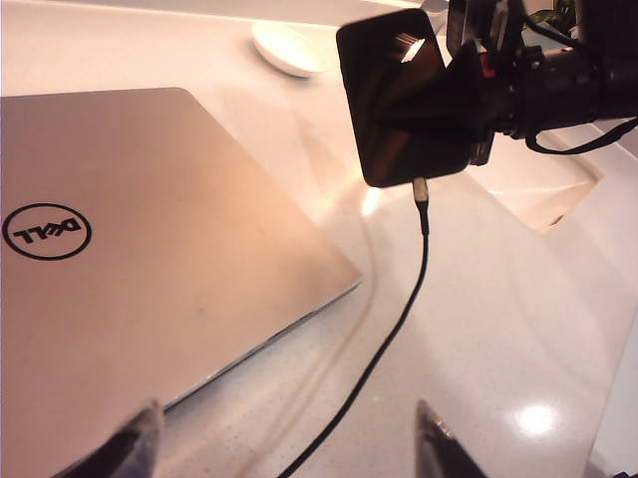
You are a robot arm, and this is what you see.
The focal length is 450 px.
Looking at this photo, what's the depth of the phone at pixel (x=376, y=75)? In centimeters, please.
I'd say 35 centimeters.
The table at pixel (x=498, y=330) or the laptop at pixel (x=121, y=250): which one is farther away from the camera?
The table is further.
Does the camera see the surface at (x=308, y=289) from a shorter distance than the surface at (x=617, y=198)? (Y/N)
Y.
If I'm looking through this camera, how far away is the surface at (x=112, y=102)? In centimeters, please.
About 33 centimeters from the camera.
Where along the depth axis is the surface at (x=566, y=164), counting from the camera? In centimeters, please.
It's 82 centimeters away.
